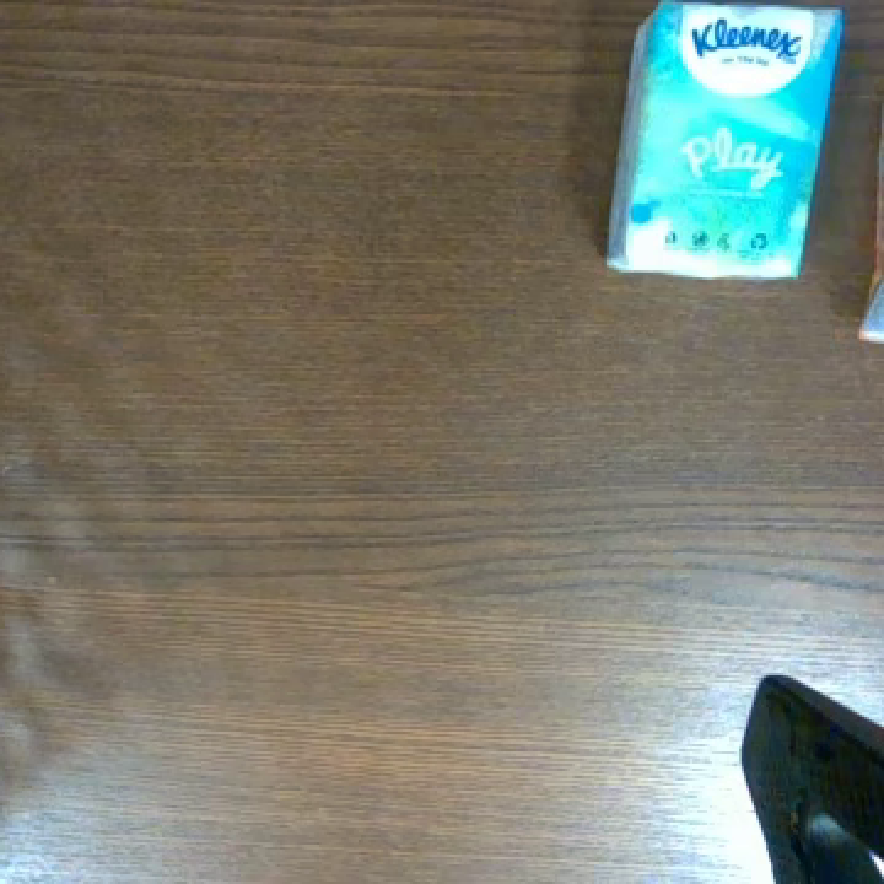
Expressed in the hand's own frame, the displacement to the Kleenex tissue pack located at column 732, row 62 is 10.7 cm to the right, 7.1 cm up and 18.1 cm forward.
